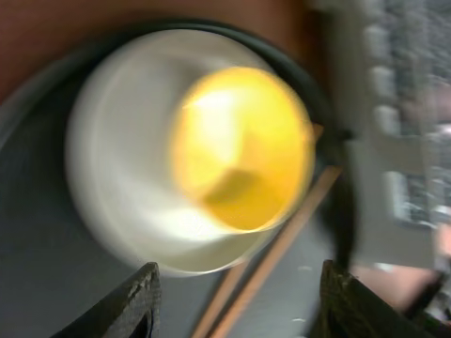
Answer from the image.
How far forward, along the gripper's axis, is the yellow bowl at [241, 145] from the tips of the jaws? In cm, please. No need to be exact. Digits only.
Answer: 19
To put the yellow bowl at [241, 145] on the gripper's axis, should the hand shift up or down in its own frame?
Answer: down
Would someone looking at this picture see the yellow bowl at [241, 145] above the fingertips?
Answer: yes
